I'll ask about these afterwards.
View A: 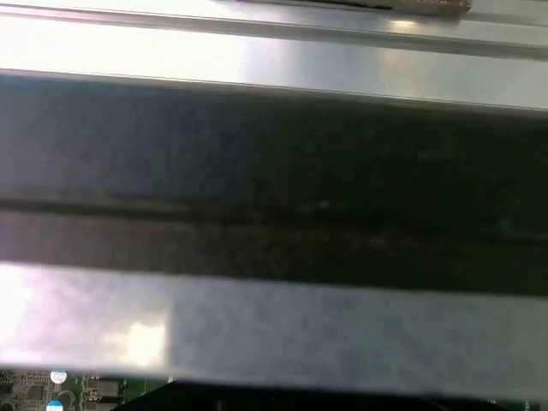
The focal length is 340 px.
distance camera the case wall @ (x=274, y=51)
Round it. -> I'd estimate 0.20m.
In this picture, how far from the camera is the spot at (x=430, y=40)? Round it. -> Close to 0.21m.
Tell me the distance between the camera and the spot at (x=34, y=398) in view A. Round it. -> About 0.16m from the camera.
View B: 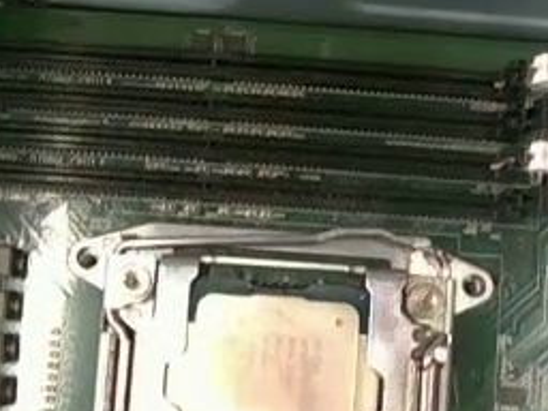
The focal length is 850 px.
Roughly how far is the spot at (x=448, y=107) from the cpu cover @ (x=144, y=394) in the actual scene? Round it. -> Straight line: 0.10m.
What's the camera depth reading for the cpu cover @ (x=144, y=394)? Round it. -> 0.20m or so.
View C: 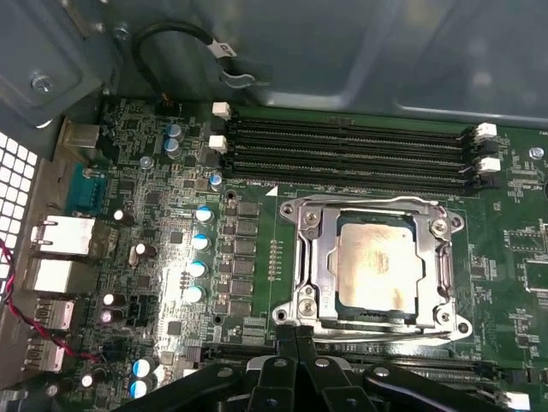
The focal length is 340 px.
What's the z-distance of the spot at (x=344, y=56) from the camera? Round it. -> Approximately 0.16m.
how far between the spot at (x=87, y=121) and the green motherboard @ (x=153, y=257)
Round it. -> approx 0.08m
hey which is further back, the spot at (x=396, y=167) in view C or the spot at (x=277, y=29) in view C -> The spot at (x=396, y=167) in view C is farther.
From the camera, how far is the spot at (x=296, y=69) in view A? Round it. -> Around 0.20m.
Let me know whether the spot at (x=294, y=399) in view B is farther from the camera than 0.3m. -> No.
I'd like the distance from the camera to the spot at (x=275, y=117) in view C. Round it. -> 0.20m, roughly.
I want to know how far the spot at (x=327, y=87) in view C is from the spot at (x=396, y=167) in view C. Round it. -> Straight line: 0.06m.
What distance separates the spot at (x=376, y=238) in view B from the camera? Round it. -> Looks like 0.21m.
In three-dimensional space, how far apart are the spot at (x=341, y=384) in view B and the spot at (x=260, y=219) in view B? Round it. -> Straight line: 0.04m.
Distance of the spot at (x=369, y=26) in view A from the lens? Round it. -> That's 0.20m.
